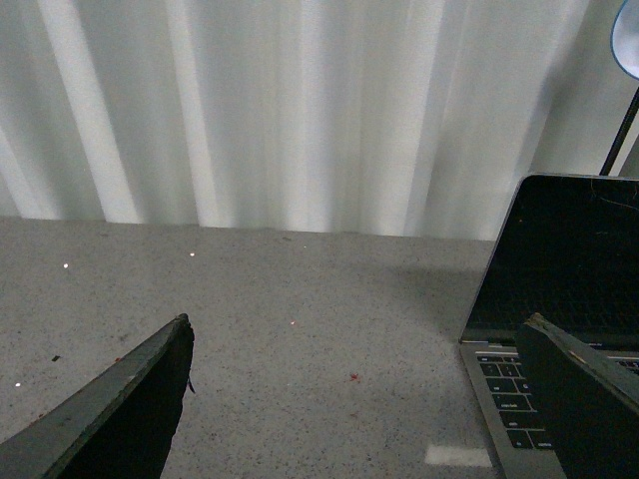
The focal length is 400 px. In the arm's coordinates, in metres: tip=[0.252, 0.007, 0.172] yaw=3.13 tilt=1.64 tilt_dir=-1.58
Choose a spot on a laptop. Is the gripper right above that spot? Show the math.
Laptop: pixel (560, 289)
Spot straight below the gripper: below the image
Error right in the image ≈ 0.229 m
Error up in the image ≈ 0.245 m
Image right, in the arm's axes = (cos(yaw), sin(yaw)) = (cos(3.13), sin(3.13)) = (-1.000, 0.012)
Image up, in the arm's axes = (-sin(yaw), cos(yaw)) = (-0.012, -1.000)
Move = error right × image right + error up × image up = 0.229 × (-1.000, 0.012) + 0.245 × (-0.012, -1.000) = (-0.232, -0.242) m
Goal = tip + move = (0.252, 0.007) + (-0.232, -0.242) = (0.020, -0.235) m
Length of the move = √((-0.232)² + (-0.242)²) = 0.335 m
Lined up (within 0.02 m)? 0.335 ≥ 0.02, so no
